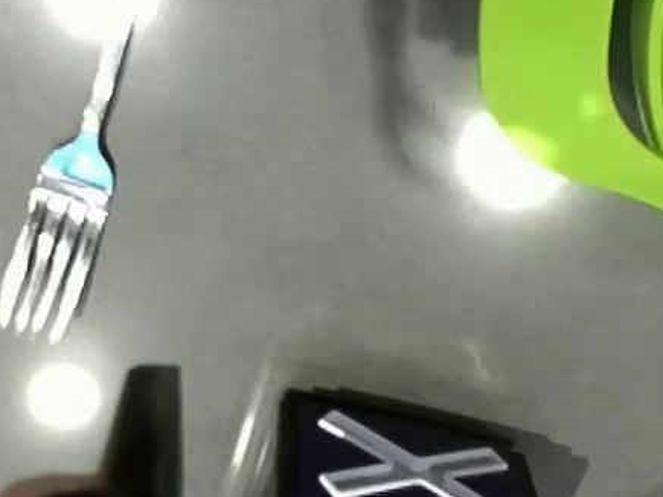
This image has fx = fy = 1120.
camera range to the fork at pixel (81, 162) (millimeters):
371
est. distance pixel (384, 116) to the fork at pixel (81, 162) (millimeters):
102
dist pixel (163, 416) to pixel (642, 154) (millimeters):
186
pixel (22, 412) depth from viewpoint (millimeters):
412
